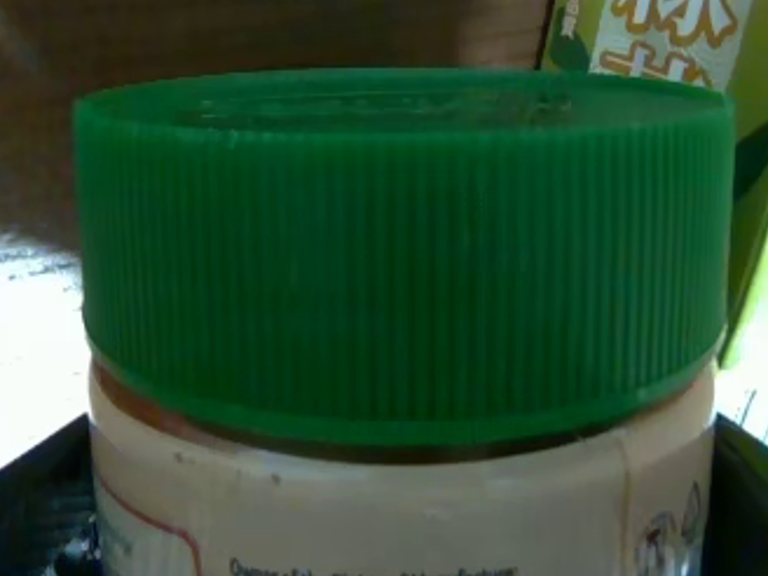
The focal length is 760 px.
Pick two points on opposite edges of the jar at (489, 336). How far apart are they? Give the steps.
Real span ≈ 6.0 cm
Opposite edges: (87, 336), (720, 336)
Span in the image = 720 - 87 = 633 px
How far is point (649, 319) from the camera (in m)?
0.064
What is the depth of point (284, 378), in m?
0.060
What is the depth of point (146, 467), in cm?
6.7
